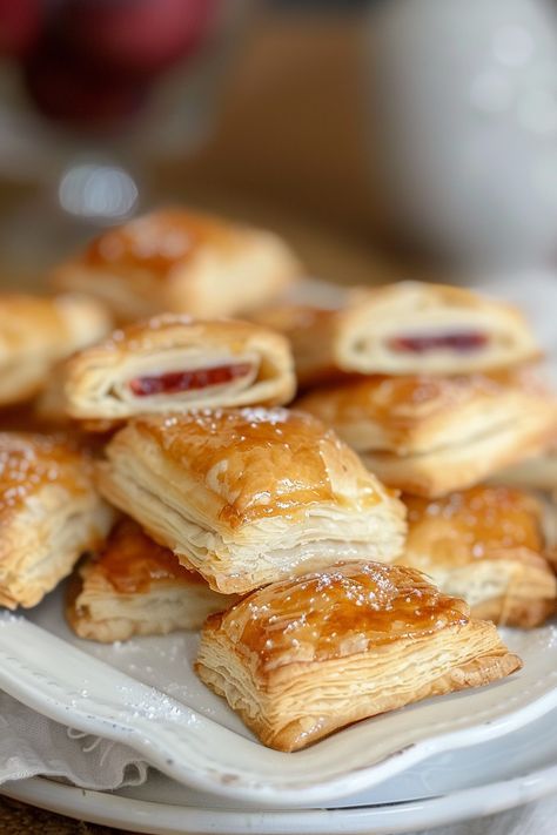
### What's nearer the camera in this picture, the red guava paste filling at x=187, y=379 or the puff pastry at x=344, y=650?
The puff pastry

### How far does the red guava paste filling at x=187, y=379 sit from the puff pastry at x=344, y=650 in centimetres?
About 10.8 cm

### Depth to the point at x=436, y=469, please. Answer in centimetres.
About 45.2 cm

### How far is the point at x=143, y=574 away from the point at x=329, y=471 in centimetres?
About 5.3 cm

### What's the depth of the point at x=143, y=574 in this frame in centimetres?
About 42.3 cm

### How far into the scene is the point at x=167, y=614, counting from the camera in centimetres?
About 42.0 cm

### Length of the straight line joining the point at x=167, y=614 and the point at x=436, y=469 in centimetres?
About 8.3 cm

